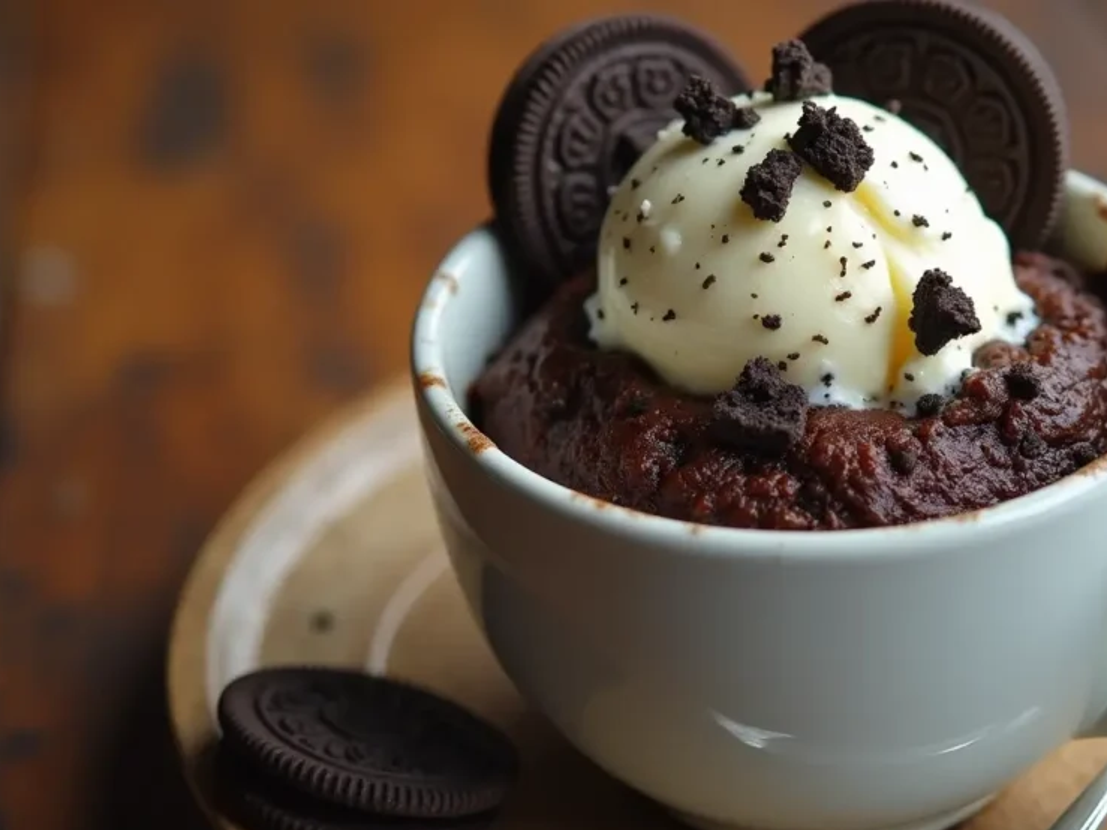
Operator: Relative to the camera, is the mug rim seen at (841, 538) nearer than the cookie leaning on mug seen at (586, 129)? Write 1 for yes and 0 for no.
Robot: 1
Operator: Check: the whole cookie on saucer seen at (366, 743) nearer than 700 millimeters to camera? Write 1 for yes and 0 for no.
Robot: 1
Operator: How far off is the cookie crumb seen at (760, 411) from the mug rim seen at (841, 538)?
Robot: About 2.8 centimeters.
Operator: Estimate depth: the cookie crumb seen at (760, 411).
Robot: About 27.8 centimeters.
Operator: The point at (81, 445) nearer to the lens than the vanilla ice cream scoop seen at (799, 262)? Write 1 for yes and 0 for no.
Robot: 0
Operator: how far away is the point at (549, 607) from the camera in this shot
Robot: About 27.9 centimeters.
